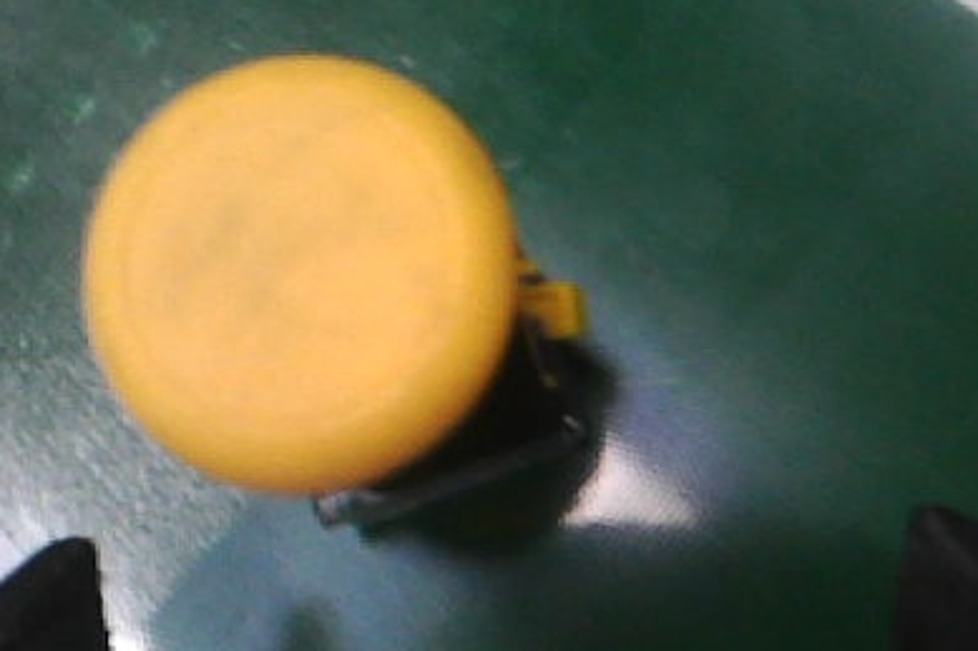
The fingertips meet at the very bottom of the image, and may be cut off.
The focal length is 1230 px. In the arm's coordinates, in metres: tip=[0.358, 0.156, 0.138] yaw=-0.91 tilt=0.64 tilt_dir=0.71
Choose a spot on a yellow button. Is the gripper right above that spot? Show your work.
Yellow button: pixel (300, 247)
Spot straight below the gripper: (537, 625)
Gap right in the image: about -0.012 m
Gap up in the image: about 0.025 m
Image right, in the arm's axes = (cos(yaw), sin(yaw)) = (cos(-0.91), sin(-0.91)) = (0.614, -0.790)
Image up, in the arm's axes = (-sin(yaw), cos(yaw)) = (0.790, 0.614)
Move = gap right * image right + gap up * image up = -0.012 * (0.614, -0.790) + 0.025 * (0.790, 0.614) = (0.012, 0.025) m
Target = tip + move = (0.358, 0.156) + (0.012, 0.025) = (0.370, 0.181) m
Distance to move = sqrt(0.012^2 + 0.025^2) = 0.028 m
Lined up (within 0.02 m)? 0.028 >= 0.02, so no
